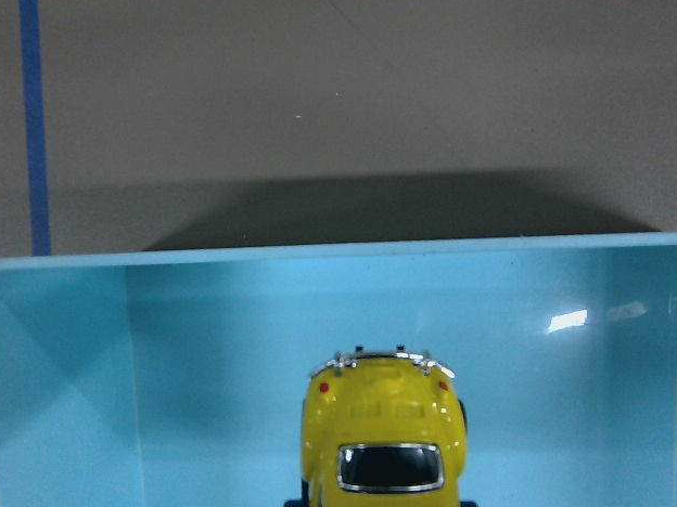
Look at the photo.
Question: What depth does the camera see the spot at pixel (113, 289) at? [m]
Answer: About 0.255 m.

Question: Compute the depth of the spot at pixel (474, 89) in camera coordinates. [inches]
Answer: Depth: 9.5 in.

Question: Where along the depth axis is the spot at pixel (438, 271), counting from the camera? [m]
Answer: Somewhere near 0.253 m.

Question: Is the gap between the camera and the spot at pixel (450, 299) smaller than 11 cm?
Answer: No.

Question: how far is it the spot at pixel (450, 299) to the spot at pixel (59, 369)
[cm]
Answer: About 18.6 cm, straight-line.

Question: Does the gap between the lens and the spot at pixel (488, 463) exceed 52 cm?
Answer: No.

